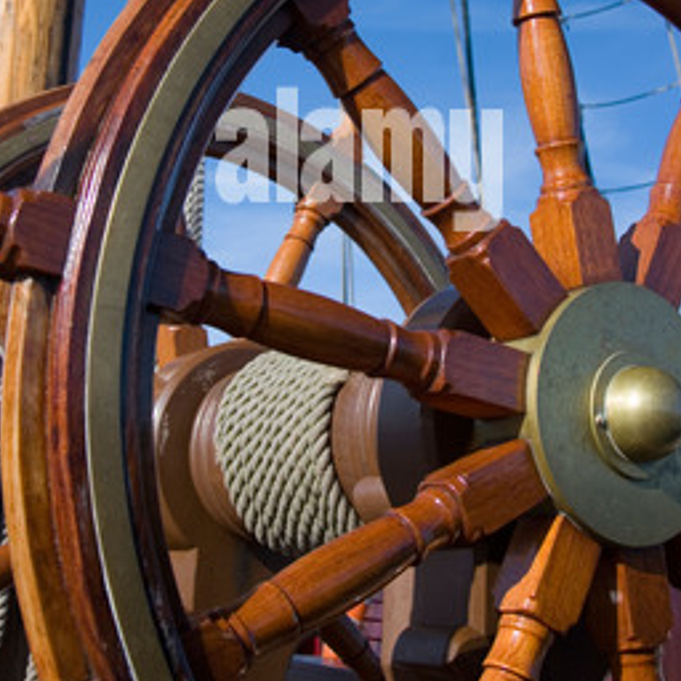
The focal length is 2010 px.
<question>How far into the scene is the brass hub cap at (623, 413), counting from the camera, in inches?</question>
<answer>75.2</answer>
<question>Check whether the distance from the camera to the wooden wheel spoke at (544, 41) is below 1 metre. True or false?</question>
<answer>false</answer>
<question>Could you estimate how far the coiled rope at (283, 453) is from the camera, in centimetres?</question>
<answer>221.2</answer>
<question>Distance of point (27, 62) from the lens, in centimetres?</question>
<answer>308.4</answer>
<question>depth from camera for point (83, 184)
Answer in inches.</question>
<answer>69.0</answer>
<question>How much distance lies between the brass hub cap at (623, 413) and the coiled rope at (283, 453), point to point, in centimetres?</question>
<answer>45.8</answer>
